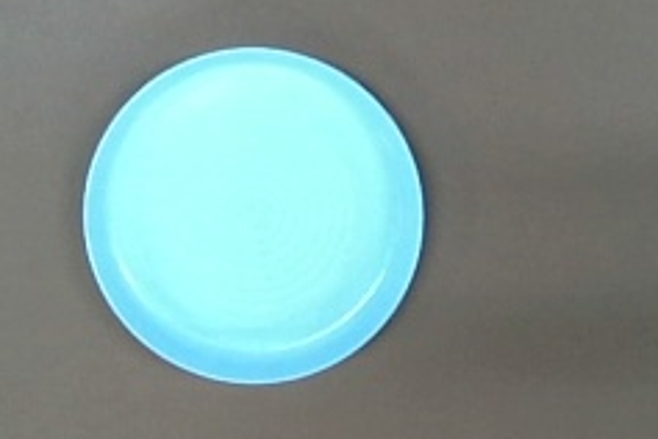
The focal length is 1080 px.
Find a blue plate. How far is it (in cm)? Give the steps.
Position in the image: (254, 215)
Opposite edges: (84, 216), (426, 216)
Span in pixels = 426 - 84 = 342 px
True span ≈ 18.8 cm
Depth = focal length × true span / span in pixels = 1080 × 18.8 / 342 = 59.4 cm
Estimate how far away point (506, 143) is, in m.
0.601
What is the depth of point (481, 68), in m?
0.595
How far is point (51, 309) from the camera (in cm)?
61.5
